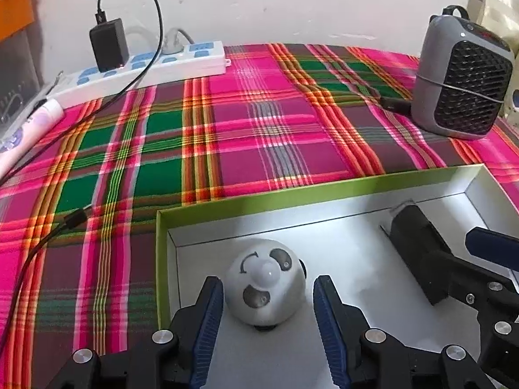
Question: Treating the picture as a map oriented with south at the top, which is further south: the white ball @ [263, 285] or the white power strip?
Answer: the white power strip

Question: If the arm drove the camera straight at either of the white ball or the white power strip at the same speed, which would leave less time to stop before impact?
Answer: the white ball

